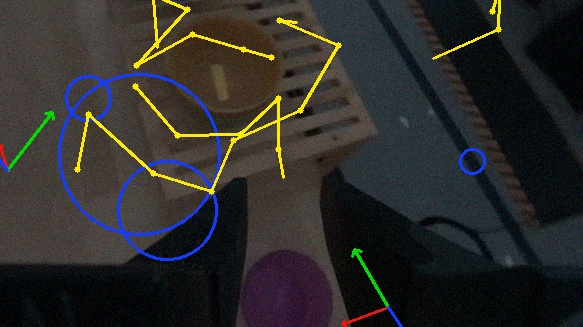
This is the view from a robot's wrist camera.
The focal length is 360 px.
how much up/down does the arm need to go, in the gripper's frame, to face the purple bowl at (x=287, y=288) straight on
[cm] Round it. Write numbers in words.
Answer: Down by thirty-two centimetres
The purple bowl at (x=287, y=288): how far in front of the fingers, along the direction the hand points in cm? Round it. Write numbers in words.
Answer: Twenty-eight centimetres
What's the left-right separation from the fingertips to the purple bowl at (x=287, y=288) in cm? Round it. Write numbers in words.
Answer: Right by four centimetres
